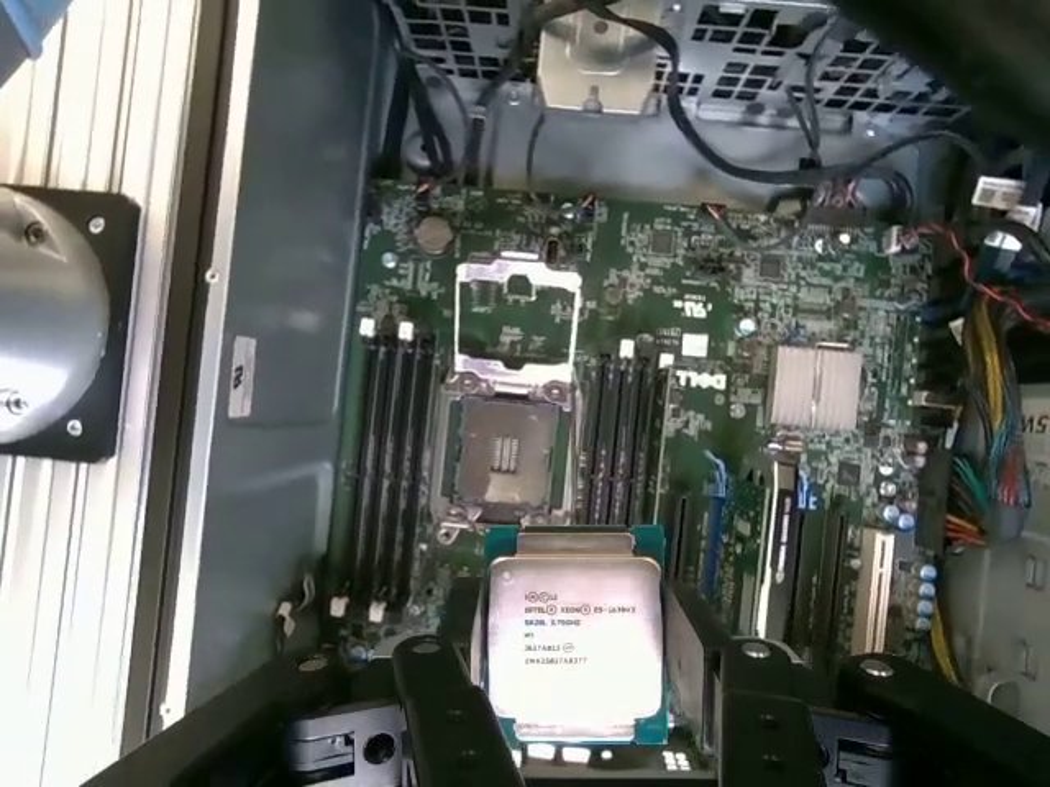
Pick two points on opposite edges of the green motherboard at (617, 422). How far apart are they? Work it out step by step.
Physical span ≈ 30.5 cm
Edge pixels: (346, 414), (918, 431)
Apparent span = √((918 − 346)² + (431 − 414)²) = 572 px
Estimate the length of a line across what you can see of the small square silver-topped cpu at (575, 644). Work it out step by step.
Physical span ≈ 4.4 cm
Edge pixels: (575, 554), (575, 740)
Apparent span = 740 − 554 = 186 px
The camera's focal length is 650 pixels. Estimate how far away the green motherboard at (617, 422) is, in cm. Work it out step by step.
Distance = focal length × physical span / apparent span = 650 × 30.5 / 572 = 34.7 cm
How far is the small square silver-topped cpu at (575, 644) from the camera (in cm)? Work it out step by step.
Distance = focal length × physical span / apparent span = 650 × 4.4 / 186 = 15.4 cm
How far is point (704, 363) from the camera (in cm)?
34.5
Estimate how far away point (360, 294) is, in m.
0.353
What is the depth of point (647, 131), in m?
0.364
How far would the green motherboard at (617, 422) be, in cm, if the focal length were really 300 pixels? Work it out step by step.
Distance = focal length × physical span / apparent span = 300 × 30.5 / 572 = 16.0 cm
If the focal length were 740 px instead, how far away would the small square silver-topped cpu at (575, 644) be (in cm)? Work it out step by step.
Distance = focal length × physical span / apparent span = 740 × 4.4 / 186 = 17.5 cm
